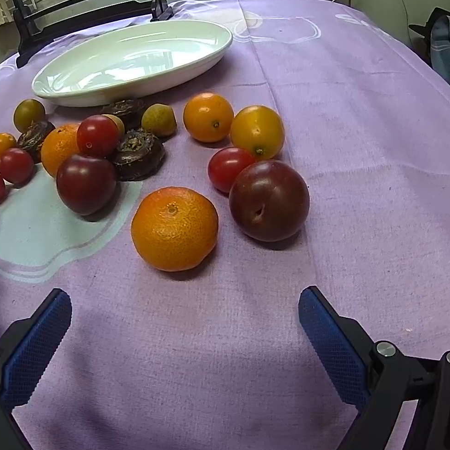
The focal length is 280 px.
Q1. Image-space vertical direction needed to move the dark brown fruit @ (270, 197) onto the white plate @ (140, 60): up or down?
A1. up

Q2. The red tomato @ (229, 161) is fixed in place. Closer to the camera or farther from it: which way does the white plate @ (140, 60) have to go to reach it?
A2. closer

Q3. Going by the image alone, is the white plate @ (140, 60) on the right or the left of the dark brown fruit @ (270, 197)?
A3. left

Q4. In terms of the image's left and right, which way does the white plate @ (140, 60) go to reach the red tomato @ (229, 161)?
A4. right

